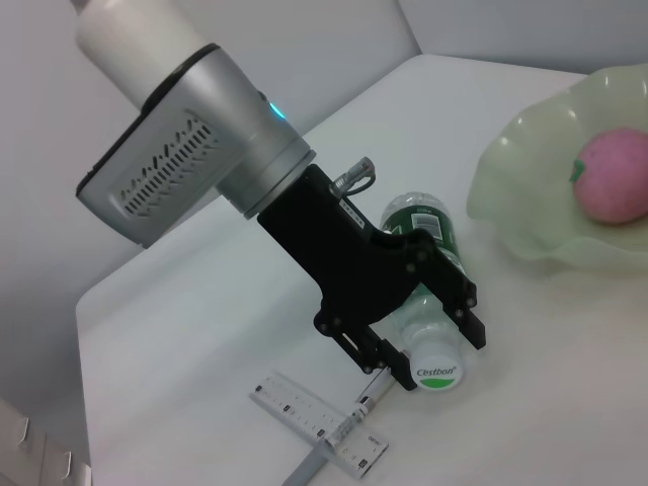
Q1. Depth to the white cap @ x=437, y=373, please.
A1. 37.6 cm

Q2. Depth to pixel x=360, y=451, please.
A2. 39.1 cm

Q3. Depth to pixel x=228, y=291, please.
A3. 63.9 cm

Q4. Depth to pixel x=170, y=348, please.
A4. 60.7 cm

